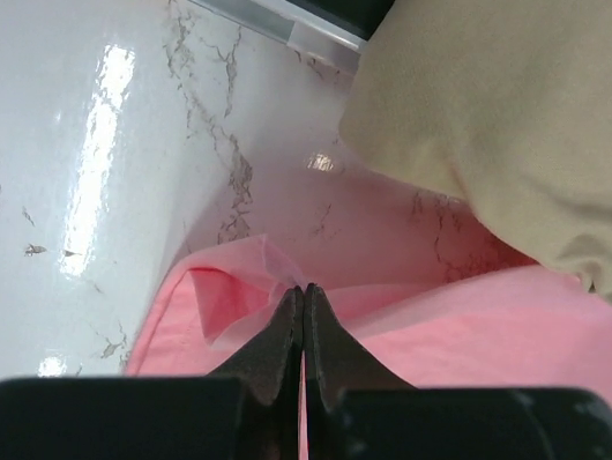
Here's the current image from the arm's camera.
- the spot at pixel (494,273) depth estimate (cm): 27.1
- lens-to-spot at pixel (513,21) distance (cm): 15.1
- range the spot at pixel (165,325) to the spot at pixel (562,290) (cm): 24.5
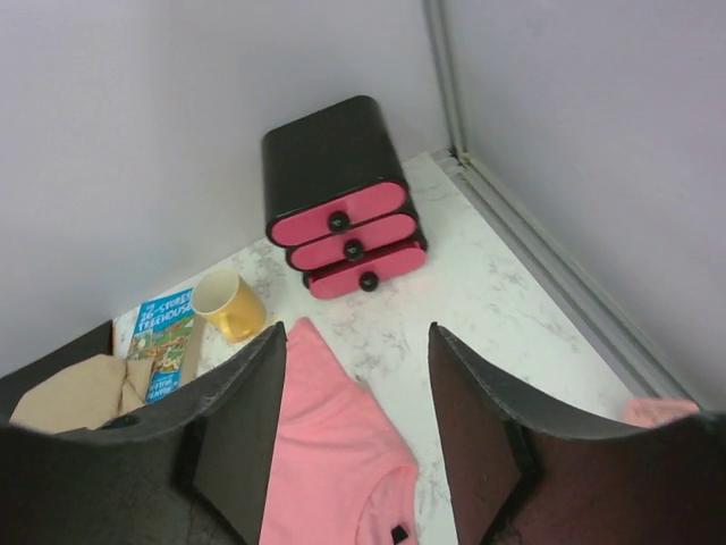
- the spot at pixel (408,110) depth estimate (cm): 74.3
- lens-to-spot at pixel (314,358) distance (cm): 64.3
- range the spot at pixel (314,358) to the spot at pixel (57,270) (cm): 45.2
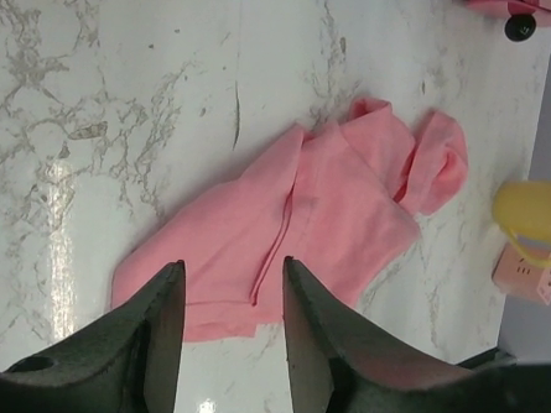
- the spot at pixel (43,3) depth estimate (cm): 27.3
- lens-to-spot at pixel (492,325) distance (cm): 73.6
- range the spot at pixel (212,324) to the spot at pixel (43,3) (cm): 25.9
